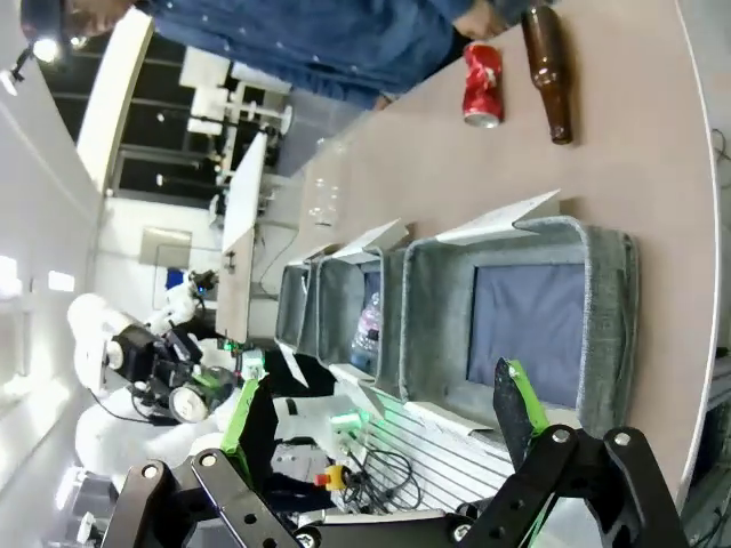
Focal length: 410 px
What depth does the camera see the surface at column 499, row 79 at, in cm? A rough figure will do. 55 centimetres
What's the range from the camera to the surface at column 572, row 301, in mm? 416 millimetres
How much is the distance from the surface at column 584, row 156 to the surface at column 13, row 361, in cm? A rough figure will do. 358 centimetres
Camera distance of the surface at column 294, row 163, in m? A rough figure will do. 4.43 metres
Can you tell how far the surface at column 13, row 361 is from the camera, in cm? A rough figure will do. 232 centimetres
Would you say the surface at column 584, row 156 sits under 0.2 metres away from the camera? nope
